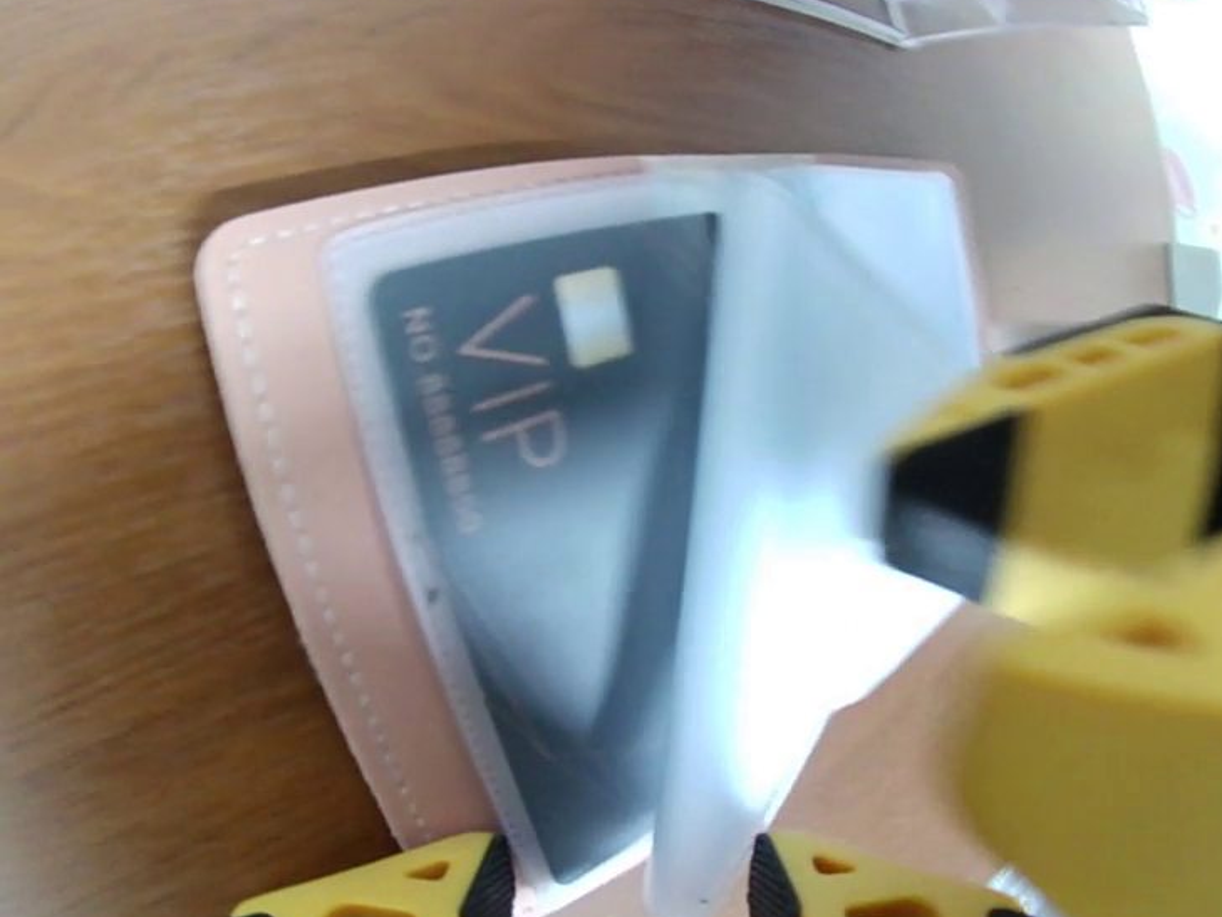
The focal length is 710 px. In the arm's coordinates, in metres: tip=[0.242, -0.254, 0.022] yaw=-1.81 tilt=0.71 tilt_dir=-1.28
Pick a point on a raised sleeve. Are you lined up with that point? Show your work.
Raised sleeve: at (790, 527)
Going straight down, the gripper lands at: (610, 814)
Gap right in the image ≈ 0.033 m
Gap up in the image ≈ 0.040 m
Image right, in the arm's axes = (cos(yaw), sin(yaw)) = (cos(-1.81), sin(-1.81)) = (-0.237, -0.972)
Image up, in the arm's axes = (-sin(yaw), cos(yaw)) = (0.972, -0.237)
Move = gap right × image right + gap up × image up = 0.033 × (-0.237, -0.972) + 0.040 × (0.972, -0.237) = (0.031, -0.042) m
Goal = tip + move = (0.242, -0.254) + (0.031, -0.042) = (0.273, -0.296) m
Length of the move = √(0.031² + (-0.042)²) = 0.052 m
Lined up (within 0.02 m)? 0.052 ≥ 0.02, so no
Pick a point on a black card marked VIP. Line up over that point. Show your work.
Black card marked VIP: at (538, 512)
Going straight down, the gripper lands at: (610, 814)
Gap right in the image ≈ -0.011 m
Gap up in the image ≈ 0.047 m
Image right, in the arm's axes = (cos(yaw), sin(yaw)) = (cos(-1.81), sin(-1.81)) = (-0.237, -0.972)
Image up, in the arm's axes = (-sin(yaw), cos(yaw)) = (0.972, -0.237)
Move = gap right × image right + gap up × image up = -0.011 × (-0.237, -0.972) + 0.047 × (0.972, -0.237) = (0.048, 0.000) m
Goal = tip + move = (0.242, -0.254) + (0.048, 0.000) = (0.290, -0.254) m
Length of the move = √(0.048² + 0.000²) = 0.048 m
Lined up to begin with (within 0.02 m)? 0.048 ≥ 0.02, so no
